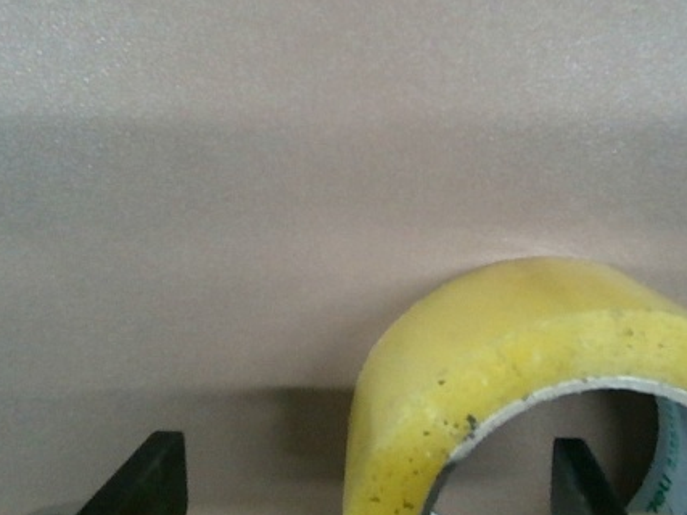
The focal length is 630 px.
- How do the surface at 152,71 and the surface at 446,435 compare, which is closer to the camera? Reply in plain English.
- That would be the surface at 446,435.
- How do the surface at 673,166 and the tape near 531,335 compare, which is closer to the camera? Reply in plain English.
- That would be the tape near 531,335.
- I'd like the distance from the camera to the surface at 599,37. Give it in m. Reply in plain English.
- About 0.153 m from the camera.
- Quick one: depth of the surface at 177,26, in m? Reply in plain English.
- Looks like 0.156 m.
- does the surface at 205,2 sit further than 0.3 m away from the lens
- no
